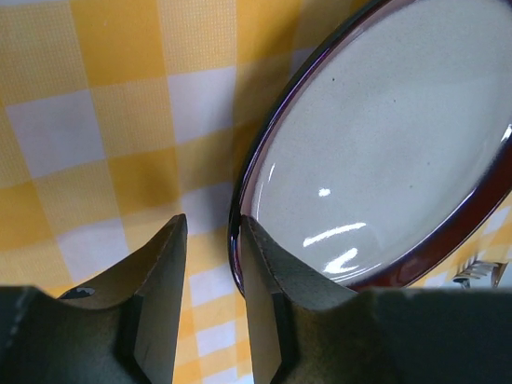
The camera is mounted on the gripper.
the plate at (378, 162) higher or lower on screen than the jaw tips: Higher.
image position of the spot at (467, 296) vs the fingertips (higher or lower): Lower.
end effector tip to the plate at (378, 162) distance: 9.1 cm.
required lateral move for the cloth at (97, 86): Left.
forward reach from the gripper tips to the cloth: 1.3 cm.
